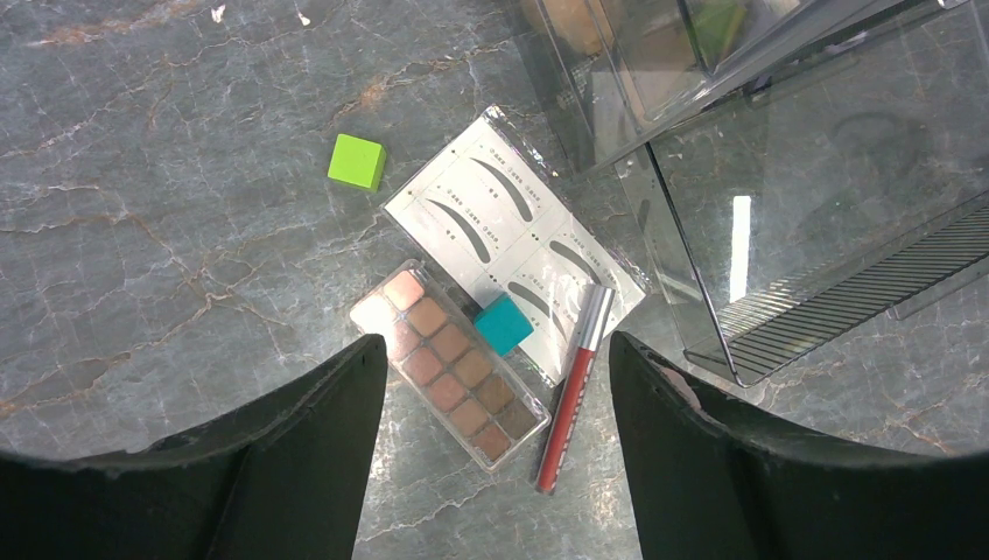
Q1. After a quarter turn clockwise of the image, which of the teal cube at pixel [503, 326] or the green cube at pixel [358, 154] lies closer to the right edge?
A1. the green cube

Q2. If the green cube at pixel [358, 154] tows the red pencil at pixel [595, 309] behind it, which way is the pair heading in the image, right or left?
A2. left

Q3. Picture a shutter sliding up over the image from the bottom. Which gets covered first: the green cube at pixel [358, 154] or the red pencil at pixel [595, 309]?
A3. the red pencil

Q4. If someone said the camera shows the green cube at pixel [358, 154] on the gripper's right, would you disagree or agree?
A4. disagree

